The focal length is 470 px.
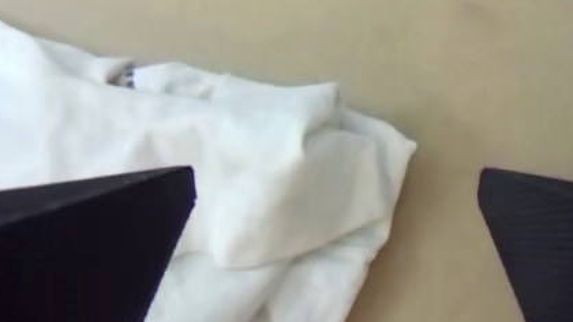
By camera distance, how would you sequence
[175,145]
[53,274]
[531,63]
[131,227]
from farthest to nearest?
[531,63], [175,145], [131,227], [53,274]

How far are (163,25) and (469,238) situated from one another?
0.24 m

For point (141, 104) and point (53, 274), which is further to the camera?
point (141, 104)

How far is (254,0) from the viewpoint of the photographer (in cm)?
30.3

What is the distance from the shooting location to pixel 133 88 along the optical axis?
0.789 ft

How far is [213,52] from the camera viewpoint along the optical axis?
0.29 m

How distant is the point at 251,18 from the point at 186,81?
0.08 meters

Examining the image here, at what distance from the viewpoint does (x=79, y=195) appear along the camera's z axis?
7.2cm

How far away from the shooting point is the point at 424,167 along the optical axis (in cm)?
24.4

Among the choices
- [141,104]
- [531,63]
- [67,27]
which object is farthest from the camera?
[67,27]

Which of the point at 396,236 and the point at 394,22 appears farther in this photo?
the point at 394,22

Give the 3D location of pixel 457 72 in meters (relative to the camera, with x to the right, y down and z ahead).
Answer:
(0.101, -0.050, 0.260)

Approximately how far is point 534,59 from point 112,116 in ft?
0.80

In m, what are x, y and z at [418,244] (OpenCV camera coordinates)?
(0.065, 0.044, 0.229)

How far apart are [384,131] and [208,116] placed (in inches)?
3.27

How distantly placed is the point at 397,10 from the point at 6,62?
27.7 centimetres

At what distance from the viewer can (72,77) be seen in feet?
0.81

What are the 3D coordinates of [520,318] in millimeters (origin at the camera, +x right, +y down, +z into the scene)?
(112, 85, 205)

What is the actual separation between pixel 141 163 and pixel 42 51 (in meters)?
0.15

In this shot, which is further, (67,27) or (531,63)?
(67,27)

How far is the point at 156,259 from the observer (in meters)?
0.10

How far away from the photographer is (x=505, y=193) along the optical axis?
0.09 m

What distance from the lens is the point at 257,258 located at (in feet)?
0.62
